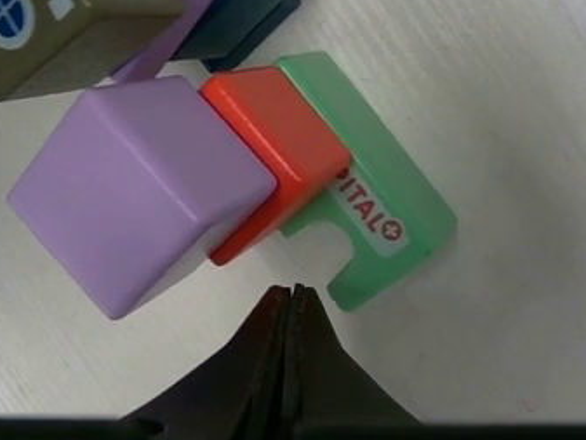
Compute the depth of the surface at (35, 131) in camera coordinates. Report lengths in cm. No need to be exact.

23 centimeters

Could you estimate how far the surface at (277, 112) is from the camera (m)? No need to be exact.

0.14 meters

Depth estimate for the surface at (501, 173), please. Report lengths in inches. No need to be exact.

7 inches

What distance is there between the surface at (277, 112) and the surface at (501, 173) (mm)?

67 millimeters

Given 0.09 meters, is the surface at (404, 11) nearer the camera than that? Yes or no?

no

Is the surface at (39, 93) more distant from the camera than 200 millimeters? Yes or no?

no

